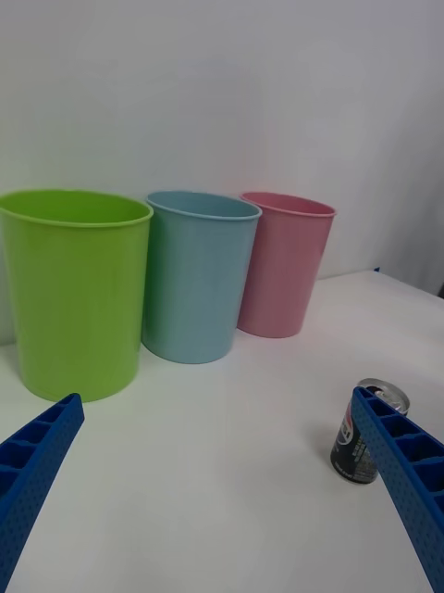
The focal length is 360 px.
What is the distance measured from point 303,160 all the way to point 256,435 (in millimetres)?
545

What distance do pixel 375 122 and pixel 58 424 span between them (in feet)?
2.99

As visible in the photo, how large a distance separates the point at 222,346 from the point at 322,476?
9.00 inches

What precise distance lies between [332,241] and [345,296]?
5.74 inches

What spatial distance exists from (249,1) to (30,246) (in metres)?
0.48

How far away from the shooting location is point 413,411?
49.3 centimetres

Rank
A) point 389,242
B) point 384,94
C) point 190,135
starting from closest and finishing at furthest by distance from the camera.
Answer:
point 190,135 < point 384,94 < point 389,242

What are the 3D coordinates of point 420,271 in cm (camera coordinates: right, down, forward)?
(71.9, -9.9, 130.1)

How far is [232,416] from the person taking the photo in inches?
17.72

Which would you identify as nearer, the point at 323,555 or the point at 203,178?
the point at 323,555

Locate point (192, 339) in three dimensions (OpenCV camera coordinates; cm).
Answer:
(-4.0, 5.8, 51.9)

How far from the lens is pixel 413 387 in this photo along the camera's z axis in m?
0.54

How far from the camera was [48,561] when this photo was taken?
0.28 meters

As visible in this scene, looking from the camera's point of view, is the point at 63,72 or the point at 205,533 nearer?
the point at 205,533

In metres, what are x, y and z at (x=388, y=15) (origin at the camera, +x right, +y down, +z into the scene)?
(0.328, -0.551, 0.702)

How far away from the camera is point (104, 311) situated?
1.318 feet

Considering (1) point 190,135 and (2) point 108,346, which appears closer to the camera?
(2) point 108,346

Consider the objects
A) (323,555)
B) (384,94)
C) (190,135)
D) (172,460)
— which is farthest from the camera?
(384,94)

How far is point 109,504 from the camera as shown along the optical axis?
328 millimetres

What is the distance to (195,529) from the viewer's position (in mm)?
318

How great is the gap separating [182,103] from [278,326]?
383mm

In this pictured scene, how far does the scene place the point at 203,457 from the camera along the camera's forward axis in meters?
0.39

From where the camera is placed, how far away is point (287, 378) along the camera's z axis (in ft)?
1.75
